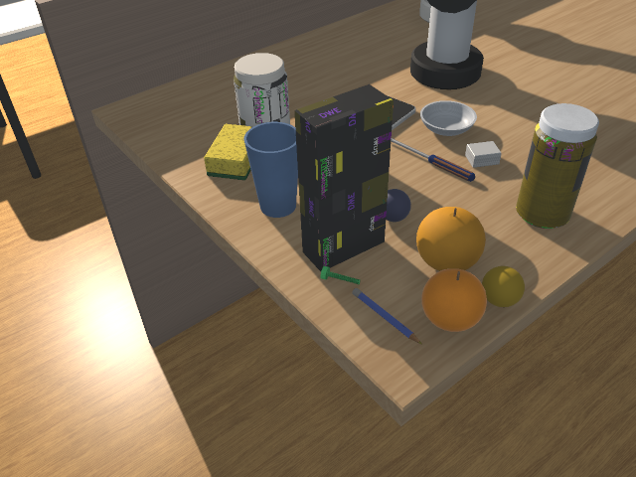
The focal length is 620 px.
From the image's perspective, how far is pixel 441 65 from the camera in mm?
974

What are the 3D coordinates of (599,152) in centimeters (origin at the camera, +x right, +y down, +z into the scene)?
(38.7, -11.8, 84.8)

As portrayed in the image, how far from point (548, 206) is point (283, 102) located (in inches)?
14.91

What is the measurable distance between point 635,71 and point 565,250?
48.5 centimetres

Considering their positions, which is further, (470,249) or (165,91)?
(165,91)

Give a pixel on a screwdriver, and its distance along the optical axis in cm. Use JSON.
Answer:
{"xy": [442, 163], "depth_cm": 82.1}

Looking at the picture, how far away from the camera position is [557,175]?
0.68 m

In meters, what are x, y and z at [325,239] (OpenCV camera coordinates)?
(0.008, 0.002, 0.662)

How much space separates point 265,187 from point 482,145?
0.31 meters

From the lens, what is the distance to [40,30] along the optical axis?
1.71 metres

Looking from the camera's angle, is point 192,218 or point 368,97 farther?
point 192,218

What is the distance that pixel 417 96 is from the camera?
0.97 metres

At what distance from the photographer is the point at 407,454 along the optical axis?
1.23m

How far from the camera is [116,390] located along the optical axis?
4.460ft

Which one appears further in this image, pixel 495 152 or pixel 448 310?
pixel 495 152

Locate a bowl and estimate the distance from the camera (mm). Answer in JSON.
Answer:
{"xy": [448, 117], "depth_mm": 915}

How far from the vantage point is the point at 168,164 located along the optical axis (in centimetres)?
85.3

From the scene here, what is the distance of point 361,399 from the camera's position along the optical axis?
1325 millimetres

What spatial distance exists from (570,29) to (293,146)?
28.36 inches
